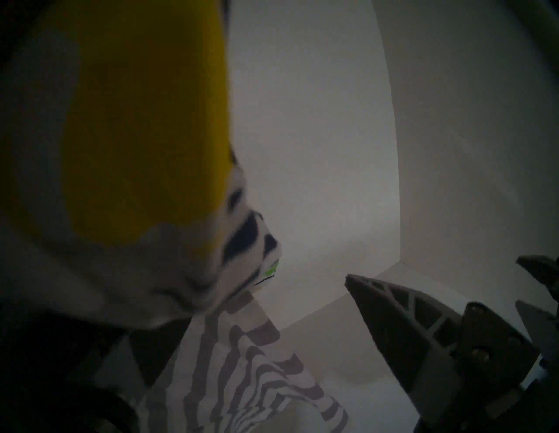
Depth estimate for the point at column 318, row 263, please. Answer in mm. 511
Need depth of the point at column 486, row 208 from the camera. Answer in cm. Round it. 35
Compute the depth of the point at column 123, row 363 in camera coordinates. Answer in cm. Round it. 5
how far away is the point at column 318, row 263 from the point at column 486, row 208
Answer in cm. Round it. 37
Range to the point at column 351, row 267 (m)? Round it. 0.56
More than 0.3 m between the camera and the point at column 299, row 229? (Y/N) Y
